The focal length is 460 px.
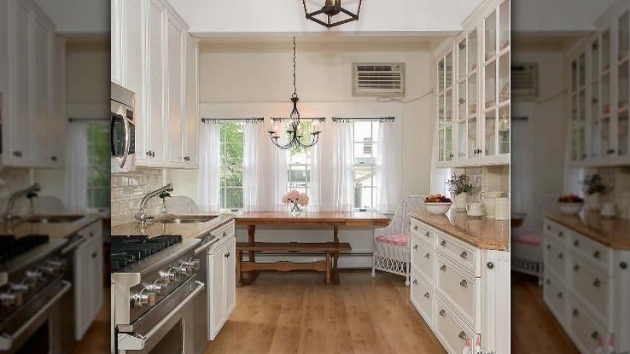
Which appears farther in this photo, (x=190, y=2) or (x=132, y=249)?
(x=190, y=2)

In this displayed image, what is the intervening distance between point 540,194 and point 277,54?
5631 mm

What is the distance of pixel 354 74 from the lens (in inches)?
221

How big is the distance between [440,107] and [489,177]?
1.18 m

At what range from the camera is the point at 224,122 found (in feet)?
18.8

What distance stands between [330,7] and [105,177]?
2.78 metres

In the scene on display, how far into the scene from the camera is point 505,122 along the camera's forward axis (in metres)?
2.70

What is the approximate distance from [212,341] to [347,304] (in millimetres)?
1378

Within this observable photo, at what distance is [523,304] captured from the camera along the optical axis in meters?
0.29

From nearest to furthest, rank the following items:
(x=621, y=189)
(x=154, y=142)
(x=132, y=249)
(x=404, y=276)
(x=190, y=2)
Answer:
(x=621, y=189) < (x=132, y=249) < (x=154, y=142) < (x=190, y=2) < (x=404, y=276)

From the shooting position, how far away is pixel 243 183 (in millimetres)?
5696

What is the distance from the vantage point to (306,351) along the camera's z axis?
119 inches

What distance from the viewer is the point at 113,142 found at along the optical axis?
2178 millimetres

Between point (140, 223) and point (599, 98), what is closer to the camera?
point (599, 98)

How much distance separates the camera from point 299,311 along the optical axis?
396 centimetres

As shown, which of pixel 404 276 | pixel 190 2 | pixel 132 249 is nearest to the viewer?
pixel 132 249

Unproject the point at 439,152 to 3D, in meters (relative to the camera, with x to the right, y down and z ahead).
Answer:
(1.22, -0.24, 4.58)

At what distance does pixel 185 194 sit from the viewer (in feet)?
19.1

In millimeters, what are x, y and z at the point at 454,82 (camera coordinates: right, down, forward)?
(1198, -814, 3989)

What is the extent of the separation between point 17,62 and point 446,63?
444cm

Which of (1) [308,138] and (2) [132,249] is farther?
(1) [308,138]

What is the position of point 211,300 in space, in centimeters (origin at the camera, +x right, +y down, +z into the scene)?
(-67, 80, 300)

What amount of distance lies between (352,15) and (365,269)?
345cm
